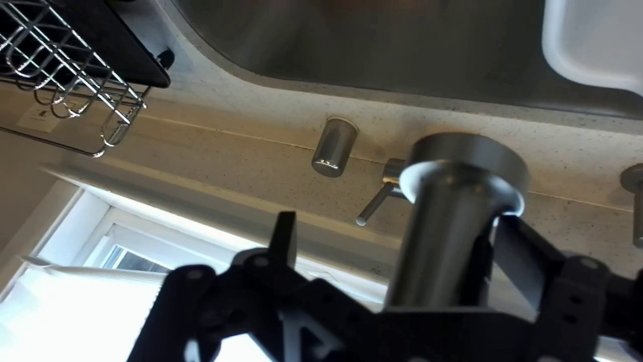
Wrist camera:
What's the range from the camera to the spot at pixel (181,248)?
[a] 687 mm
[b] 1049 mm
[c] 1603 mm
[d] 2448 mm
[a]
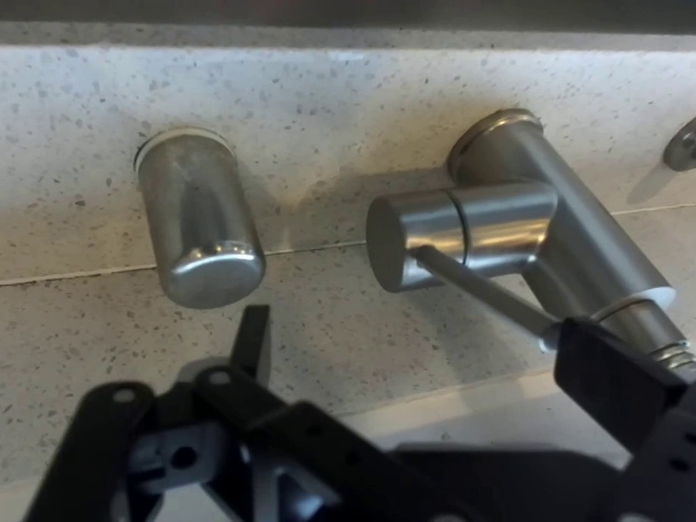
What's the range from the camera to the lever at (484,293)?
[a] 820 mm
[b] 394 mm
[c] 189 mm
[c]
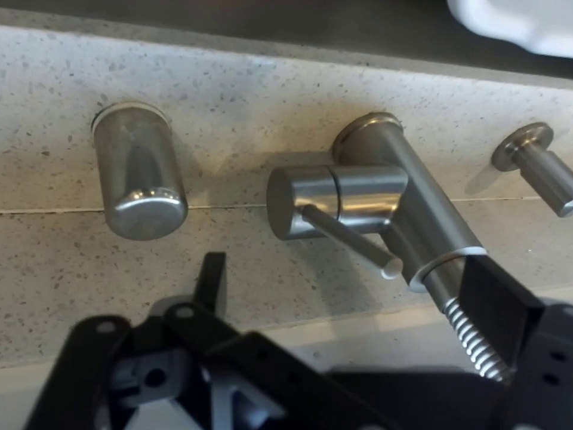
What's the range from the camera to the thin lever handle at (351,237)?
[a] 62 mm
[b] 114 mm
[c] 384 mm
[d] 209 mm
[d]
